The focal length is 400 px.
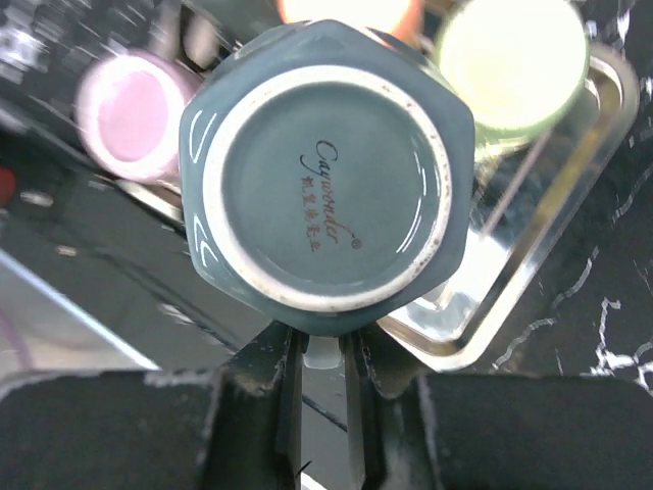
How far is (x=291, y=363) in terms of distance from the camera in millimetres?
84

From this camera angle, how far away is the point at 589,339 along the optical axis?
30.0 cm

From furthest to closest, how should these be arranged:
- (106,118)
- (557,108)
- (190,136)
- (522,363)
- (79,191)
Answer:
(79,191), (522,363), (106,118), (557,108), (190,136)

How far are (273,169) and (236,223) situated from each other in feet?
0.042

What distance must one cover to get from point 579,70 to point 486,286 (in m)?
0.160

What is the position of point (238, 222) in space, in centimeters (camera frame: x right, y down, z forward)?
(-1.8, -0.5, 7.8)

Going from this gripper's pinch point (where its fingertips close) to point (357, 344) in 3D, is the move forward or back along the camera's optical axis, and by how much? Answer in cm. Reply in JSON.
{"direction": "back", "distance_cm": 5.5}

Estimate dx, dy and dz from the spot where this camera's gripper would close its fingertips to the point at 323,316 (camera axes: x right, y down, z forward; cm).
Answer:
(0.0, -0.5, -6.3)

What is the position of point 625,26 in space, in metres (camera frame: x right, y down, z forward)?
(0.204, -0.154, 0.273)

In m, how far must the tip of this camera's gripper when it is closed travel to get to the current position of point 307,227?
0.073

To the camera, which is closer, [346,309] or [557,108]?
[346,309]

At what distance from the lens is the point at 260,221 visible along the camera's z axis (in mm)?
79

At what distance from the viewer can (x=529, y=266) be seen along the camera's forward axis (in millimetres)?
294

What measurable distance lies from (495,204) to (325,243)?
256 mm

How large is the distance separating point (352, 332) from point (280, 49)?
66 mm

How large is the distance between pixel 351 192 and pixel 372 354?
0.036 metres

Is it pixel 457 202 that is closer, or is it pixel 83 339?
pixel 457 202

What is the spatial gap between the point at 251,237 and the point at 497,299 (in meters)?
0.268

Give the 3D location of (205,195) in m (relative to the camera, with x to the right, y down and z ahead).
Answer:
(-0.024, -0.010, 0.076)

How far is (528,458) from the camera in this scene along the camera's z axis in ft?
0.097

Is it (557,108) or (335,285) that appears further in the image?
(557,108)

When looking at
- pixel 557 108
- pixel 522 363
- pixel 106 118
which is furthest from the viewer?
pixel 522 363

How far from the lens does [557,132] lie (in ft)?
0.941

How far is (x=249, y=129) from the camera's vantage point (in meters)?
0.073

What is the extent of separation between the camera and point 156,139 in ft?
0.847

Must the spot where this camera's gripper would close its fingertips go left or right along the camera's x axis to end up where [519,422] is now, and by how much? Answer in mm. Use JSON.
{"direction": "right", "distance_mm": 17}

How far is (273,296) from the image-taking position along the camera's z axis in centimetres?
7.9
